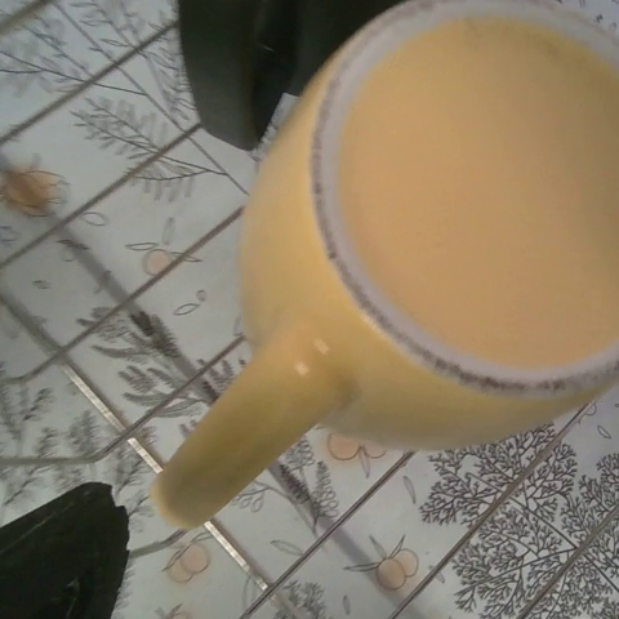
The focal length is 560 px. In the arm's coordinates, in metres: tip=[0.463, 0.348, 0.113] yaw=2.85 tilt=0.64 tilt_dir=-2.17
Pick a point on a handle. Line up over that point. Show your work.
Handle: at (289, 390)
Going straight down, the gripper lands at: (332, 458)
Offset right in the picture ~ -0.018 m
Offset up in the picture ~ 0.021 m
Picture right, in the arm's axes = (cos(yaw), sin(yaw)) = (cos(2.85), sin(2.85)) = (-0.958, 0.287)
Picture up, in the arm's axes = (-sin(yaw), cos(yaw)) = (-0.287, -0.958)
Move = offset right * picture right + offset up * picture up = -0.018 * (-0.958, 0.287) + 0.021 * (-0.287, -0.958) = (0.011, -0.025) m
New position = tip + move = (0.463, 0.348) + (0.011, -0.025) = (0.474, 0.323) m
Distance to move = sqrt(0.011**2 + (-0.025)**2) = 0.027 m
Lined up before the move (within 0.02 m)? 0.027 >= 0.02, so no
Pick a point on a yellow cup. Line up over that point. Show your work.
Yellow cup: at (373, 366)
Going straight down, the gripper lands at: (332, 458)
Offset right in the picture ~ -0.007 m (measured parallel to the ground, though from here the point appears right of the landing spot)
Offset up in the picture ~ 0.023 m
Picture right, in the arm's axes = (cos(yaw), sin(yaw)) = (cos(2.85), sin(2.85)) = (-0.958, 0.287)
Picture up, in the arm's axes = (-sin(yaw), cos(yaw)) = (-0.287, -0.958)
Move = offset right * picture right + offset up * picture up = -0.007 * (-0.958, 0.287) + 0.023 * (-0.287, -0.958) = (0.000, -0.024) m
New position = tip + move = (0.463, 0.348) + (0.000, -0.024) = (0.463, 0.324) m
Distance to move = sqrt(0.000**2 + (-0.024)**2) = 0.024 m
Lined up before the move (within 0.02 m)? 0.024 >= 0.02, so no
